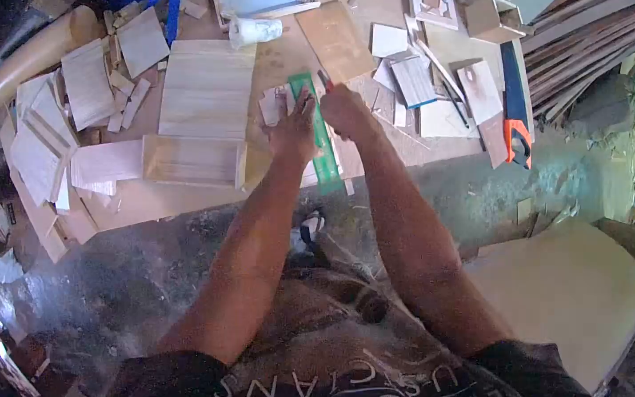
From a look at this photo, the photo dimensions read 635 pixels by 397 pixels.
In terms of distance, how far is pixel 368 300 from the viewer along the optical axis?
1.012 feet

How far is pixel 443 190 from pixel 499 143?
923 millimetres

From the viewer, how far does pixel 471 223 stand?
5.182ft

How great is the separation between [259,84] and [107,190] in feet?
1.387

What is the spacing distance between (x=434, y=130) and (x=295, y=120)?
0.329 metres

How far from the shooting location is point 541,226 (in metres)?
1.836

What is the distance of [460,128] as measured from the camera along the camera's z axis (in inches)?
23.24

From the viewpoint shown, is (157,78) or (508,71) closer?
(157,78)

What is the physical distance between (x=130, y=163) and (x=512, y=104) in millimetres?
999

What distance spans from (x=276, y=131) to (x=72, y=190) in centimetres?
54.1

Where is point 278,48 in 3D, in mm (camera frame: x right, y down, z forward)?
(-82, -315, 508)

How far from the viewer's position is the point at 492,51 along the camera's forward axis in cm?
56.6

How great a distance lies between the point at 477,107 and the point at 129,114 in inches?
32.04

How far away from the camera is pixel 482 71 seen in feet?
1.826

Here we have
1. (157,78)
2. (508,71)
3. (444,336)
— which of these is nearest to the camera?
(444,336)

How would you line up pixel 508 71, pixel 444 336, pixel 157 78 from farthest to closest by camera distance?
pixel 508 71, pixel 157 78, pixel 444 336

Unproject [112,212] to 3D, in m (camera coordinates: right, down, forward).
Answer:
(-0.473, 0.035, 0.501)

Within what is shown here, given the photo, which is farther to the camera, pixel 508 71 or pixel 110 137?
pixel 508 71

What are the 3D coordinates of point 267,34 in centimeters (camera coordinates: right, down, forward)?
(-9.7, -31.7, 45.3)

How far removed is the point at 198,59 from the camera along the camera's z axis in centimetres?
46.5

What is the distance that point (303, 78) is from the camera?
52.1 cm

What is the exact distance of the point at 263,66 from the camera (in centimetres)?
51.3
